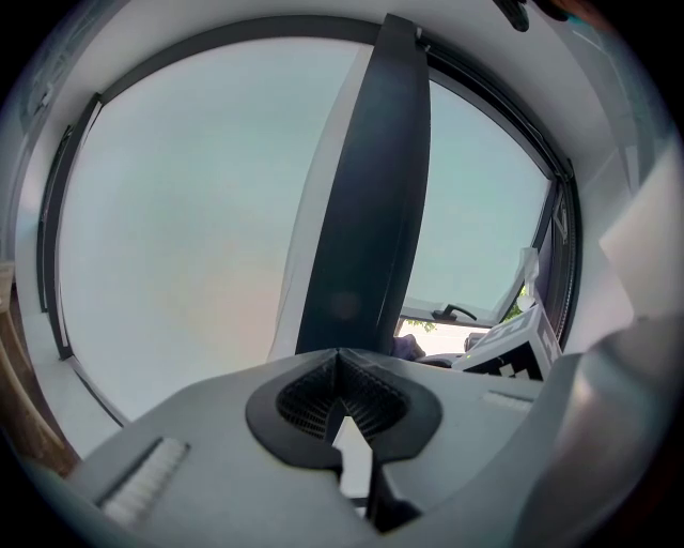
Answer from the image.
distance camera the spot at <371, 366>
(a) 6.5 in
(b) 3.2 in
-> b
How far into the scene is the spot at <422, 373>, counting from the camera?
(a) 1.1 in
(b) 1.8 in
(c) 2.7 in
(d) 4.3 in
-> c
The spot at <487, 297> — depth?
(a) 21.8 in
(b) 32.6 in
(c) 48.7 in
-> a
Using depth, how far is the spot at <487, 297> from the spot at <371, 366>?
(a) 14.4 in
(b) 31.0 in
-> b
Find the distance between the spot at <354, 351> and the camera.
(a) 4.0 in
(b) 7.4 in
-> a
